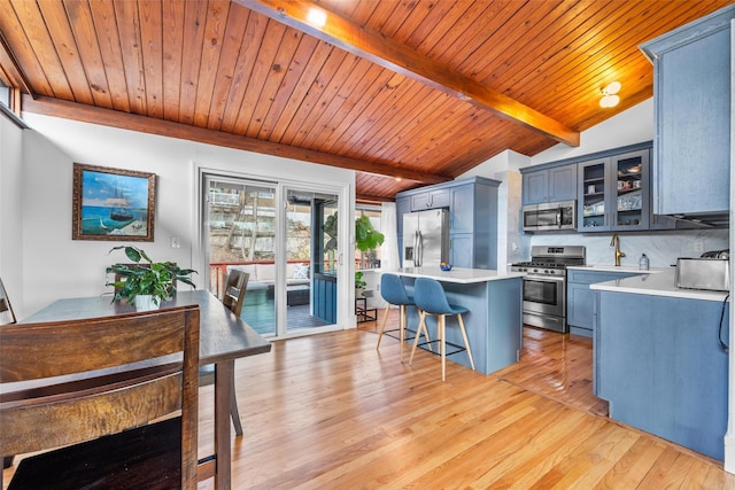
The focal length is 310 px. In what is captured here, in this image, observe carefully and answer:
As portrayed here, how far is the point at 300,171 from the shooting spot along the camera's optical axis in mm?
3982

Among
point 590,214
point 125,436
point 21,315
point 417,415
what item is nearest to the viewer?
point 125,436

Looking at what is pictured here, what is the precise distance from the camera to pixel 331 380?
2.64m

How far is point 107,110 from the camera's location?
2863 mm

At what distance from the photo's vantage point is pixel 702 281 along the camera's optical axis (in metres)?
1.84

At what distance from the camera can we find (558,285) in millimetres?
4137

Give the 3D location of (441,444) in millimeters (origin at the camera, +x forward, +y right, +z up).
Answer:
(1806, 425, -1148)

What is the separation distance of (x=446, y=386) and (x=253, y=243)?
2621 millimetres

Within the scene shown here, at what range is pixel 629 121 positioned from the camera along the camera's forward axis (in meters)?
4.14

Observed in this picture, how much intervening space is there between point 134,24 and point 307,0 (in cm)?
121

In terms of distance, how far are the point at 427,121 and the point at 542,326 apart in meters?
3.15

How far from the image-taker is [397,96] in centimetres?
332

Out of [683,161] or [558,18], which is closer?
[683,161]

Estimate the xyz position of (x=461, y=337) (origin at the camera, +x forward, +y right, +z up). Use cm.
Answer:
(312, 93, -92)

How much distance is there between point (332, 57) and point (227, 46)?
2.71ft

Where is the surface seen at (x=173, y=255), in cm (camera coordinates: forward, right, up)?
(318, -195, -10)

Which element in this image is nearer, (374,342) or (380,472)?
(380,472)

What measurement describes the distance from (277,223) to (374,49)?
2221 millimetres

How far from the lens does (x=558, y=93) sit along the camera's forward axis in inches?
142

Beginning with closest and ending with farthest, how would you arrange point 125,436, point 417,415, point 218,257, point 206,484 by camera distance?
point 125,436, point 206,484, point 417,415, point 218,257

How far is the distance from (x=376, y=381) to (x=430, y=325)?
1081 millimetres

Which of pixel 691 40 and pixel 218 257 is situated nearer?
pixel 691 40

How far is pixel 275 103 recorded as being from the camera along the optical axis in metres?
3.14
